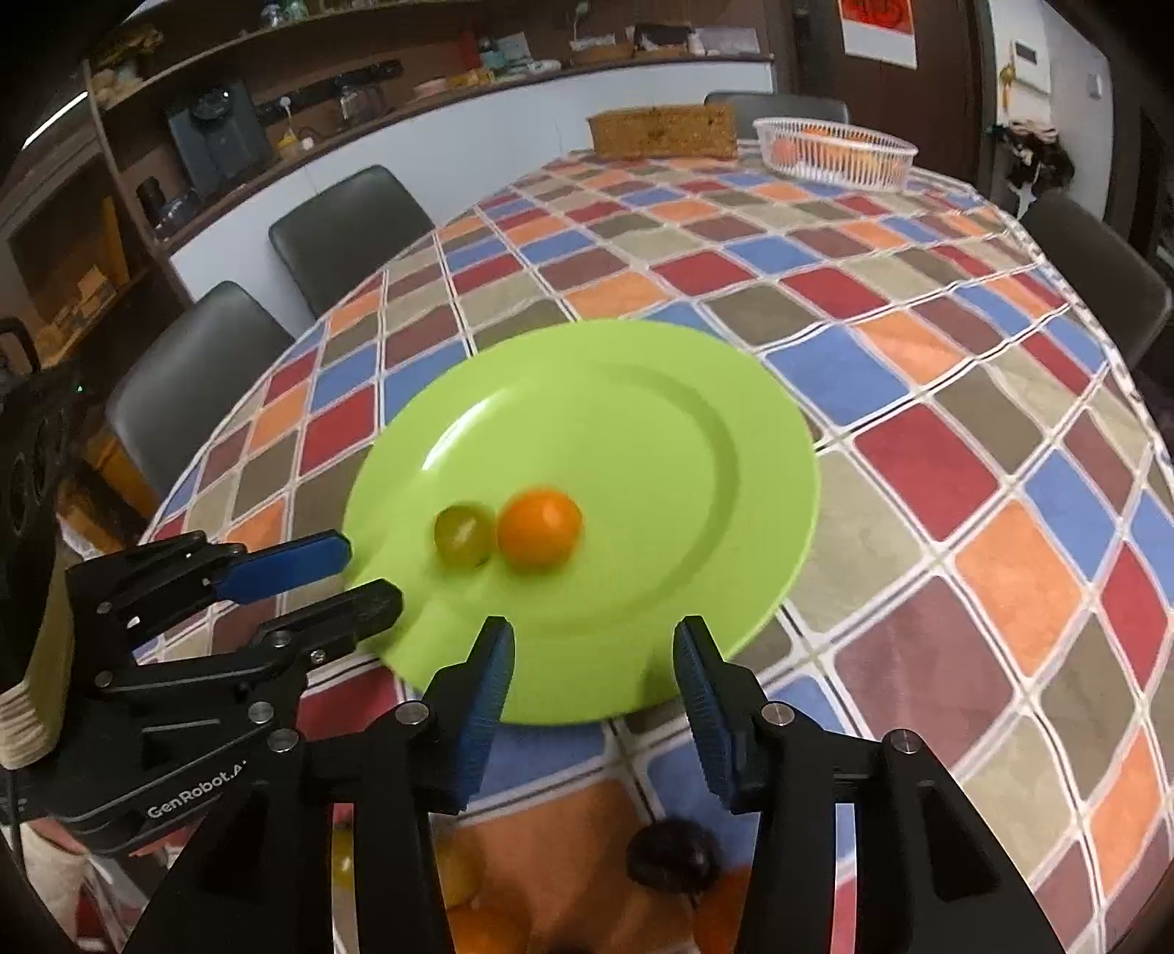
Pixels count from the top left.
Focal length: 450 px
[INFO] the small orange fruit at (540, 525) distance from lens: 17 centimetres.
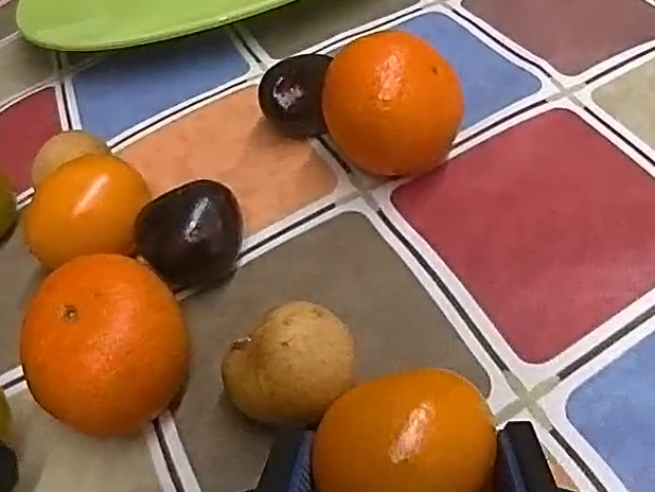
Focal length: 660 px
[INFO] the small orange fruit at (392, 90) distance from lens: 16 centimetres.
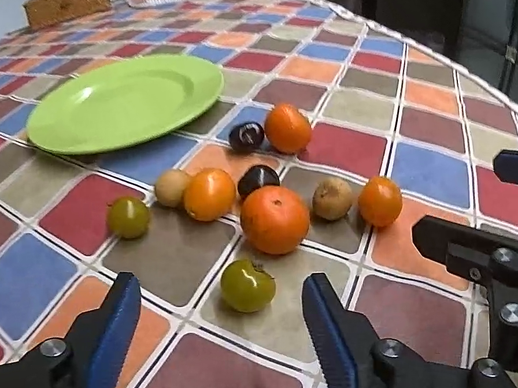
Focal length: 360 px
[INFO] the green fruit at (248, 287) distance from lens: 17 centimetres.
